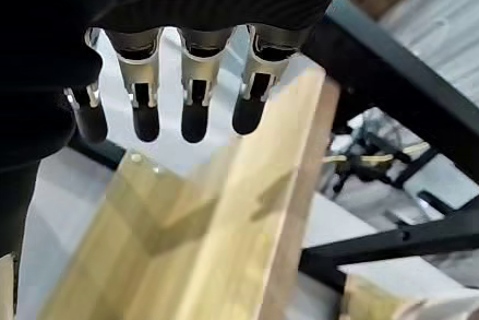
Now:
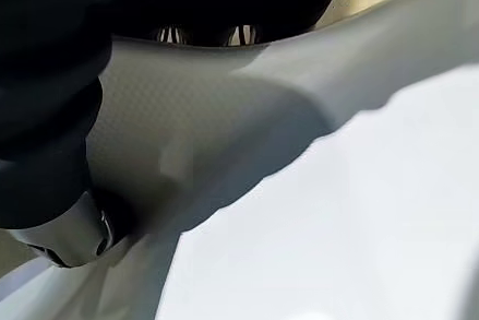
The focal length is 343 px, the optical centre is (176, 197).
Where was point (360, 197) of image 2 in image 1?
out of view
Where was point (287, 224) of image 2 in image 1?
out of view
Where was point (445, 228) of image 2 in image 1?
out of view
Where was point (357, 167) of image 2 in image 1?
out of view
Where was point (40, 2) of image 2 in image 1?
on the gripper
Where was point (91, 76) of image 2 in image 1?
on the gripper
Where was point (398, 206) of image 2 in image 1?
out of view
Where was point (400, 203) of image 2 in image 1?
out of view
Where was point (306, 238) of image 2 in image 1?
out of view
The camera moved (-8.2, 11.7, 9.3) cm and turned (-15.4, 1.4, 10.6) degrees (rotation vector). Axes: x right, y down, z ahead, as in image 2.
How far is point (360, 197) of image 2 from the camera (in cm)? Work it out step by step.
Match in image 1: out of view, so can't triangulate
Estimated depth ≈ 10.4 cm
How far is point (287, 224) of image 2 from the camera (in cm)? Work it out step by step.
Match in image 1: out of view, so can't triangulate
Estimated depth ≈ 11.2 cm
